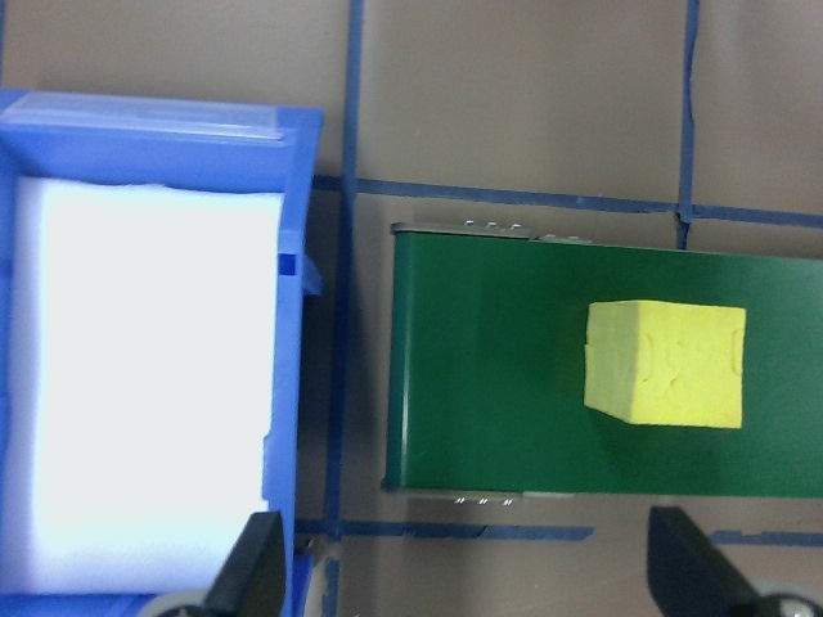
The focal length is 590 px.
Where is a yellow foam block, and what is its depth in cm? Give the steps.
Location: (664, 360)
Edge pixels: (585, 359), (741, 366)
Span in pixels = √((741 - 585)² + (366 - 359)²) = 156 px
True span ≈ 8.1 cm
Depth = focal length · true span / span in pixels = 590 · 8.1 / 156 = 30.6 cm
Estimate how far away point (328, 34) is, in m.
0.413
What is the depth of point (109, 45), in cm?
40.2
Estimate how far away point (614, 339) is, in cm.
32.1
